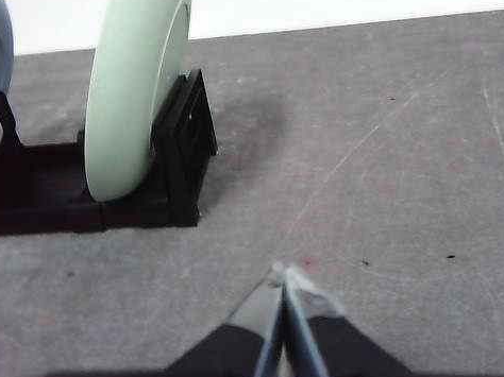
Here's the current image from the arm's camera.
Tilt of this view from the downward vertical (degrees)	56°
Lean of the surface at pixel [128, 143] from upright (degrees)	22°
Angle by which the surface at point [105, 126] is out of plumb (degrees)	7°
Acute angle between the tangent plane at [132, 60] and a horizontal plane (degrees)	90°
